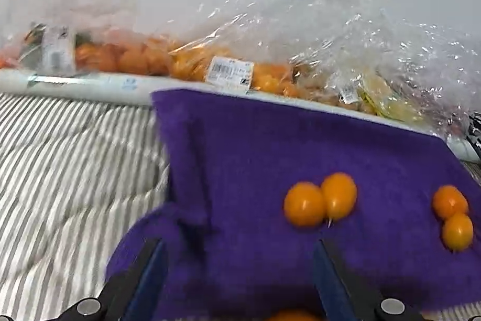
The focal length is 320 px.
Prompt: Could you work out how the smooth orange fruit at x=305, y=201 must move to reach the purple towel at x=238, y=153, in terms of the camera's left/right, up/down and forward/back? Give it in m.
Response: left by 0.048; up by 0.036; forward by 0.065

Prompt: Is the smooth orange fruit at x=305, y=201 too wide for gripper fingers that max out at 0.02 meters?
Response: Yes

